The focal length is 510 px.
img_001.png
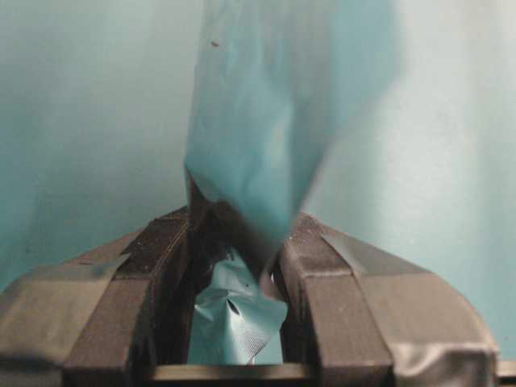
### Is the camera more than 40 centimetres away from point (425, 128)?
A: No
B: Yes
A

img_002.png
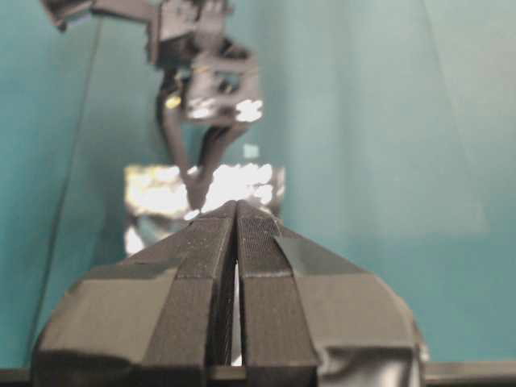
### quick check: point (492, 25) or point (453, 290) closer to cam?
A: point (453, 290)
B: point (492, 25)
A

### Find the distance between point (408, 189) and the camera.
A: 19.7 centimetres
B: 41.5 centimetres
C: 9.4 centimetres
B

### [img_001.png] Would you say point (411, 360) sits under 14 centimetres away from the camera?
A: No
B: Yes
B

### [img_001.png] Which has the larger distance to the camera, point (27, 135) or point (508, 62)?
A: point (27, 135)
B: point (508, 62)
B

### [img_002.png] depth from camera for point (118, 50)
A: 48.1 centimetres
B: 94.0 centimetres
A

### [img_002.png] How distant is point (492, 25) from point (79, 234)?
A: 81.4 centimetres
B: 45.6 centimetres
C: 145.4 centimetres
B

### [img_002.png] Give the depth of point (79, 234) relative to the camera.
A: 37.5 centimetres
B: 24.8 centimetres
A

